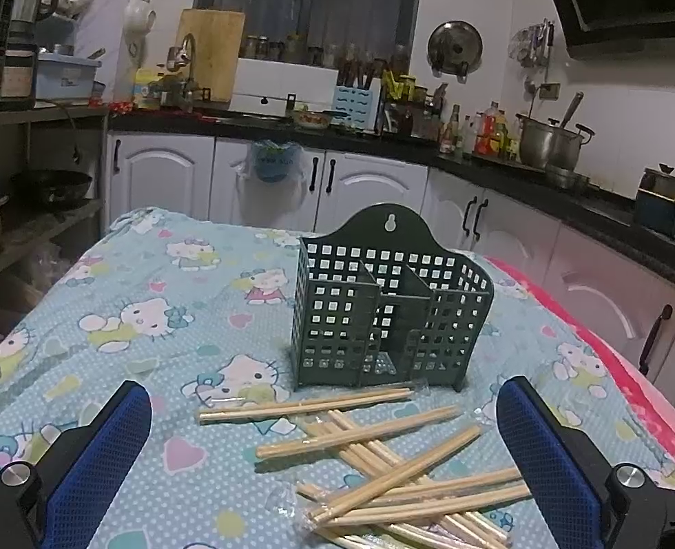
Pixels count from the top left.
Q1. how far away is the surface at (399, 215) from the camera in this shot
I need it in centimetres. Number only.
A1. 41.4

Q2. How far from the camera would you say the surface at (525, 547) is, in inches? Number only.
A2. 8.9

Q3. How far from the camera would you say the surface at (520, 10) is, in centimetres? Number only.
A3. 181.1

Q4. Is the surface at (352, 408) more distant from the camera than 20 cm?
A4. yes

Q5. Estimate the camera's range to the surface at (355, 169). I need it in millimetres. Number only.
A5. 1573

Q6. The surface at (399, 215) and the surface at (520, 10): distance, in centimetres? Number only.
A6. 216.1

